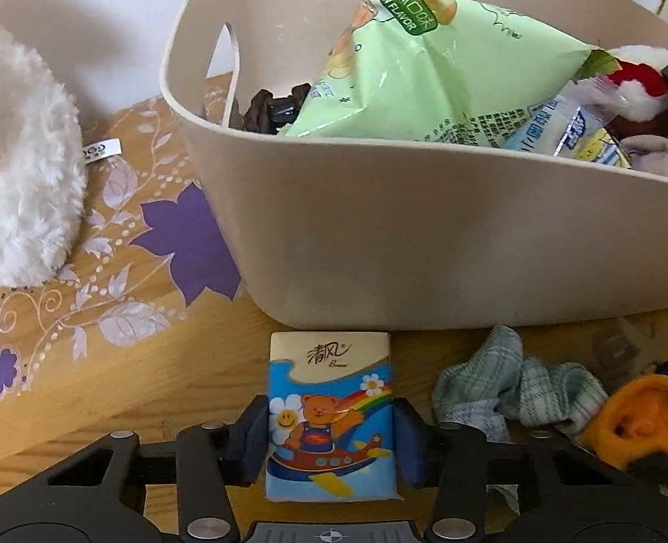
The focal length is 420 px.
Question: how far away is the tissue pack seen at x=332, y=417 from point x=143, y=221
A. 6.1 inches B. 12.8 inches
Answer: A

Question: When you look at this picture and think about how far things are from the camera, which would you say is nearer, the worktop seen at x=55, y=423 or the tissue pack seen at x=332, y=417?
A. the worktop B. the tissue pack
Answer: B

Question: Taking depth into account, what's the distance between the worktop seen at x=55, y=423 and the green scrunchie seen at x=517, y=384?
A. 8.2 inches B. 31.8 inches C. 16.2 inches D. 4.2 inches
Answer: A

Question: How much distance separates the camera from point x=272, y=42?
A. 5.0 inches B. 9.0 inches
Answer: B

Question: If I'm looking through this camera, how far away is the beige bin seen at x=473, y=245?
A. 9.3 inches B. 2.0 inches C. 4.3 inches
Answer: C

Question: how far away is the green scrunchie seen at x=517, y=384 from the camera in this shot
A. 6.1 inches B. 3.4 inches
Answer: A

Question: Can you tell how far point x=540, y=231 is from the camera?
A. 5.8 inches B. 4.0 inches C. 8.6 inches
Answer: B

